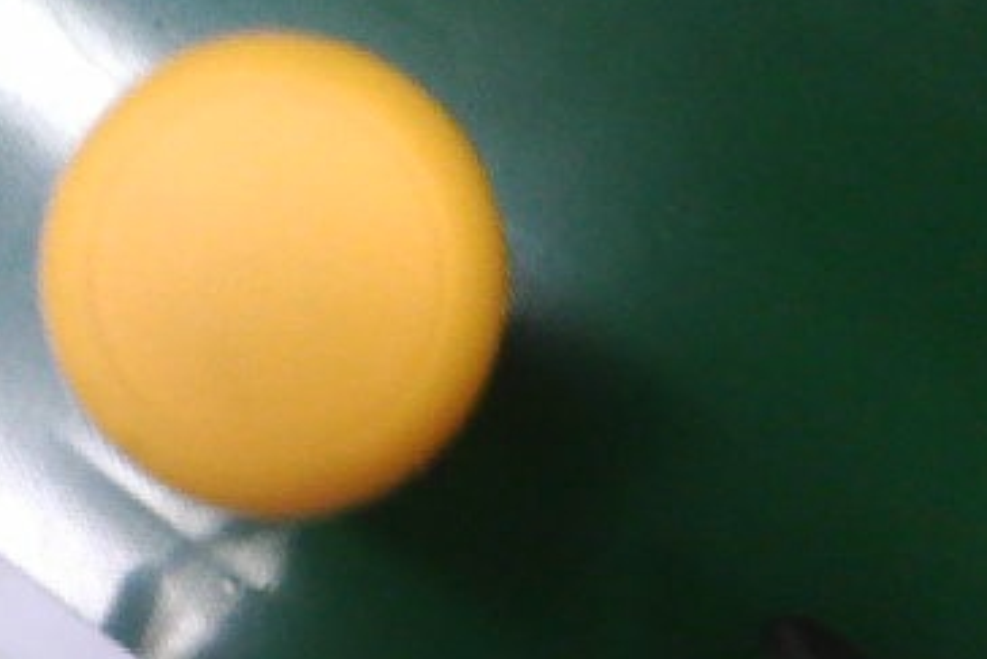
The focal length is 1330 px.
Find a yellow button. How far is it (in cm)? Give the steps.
Pixel: (275, 272)
Edge pixels: (98, 125), (459, 425)
Size in the image = √((459 − 98)² + (425 − 125)²) = 469 px
True size ≈ 3.5 cm
Distance = focal length × true size / size in the image = 1330 × 3.5 / 469 = 9.9 cm
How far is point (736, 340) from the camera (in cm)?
18.3
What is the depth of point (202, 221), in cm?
9.7
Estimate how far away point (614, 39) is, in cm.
18.3
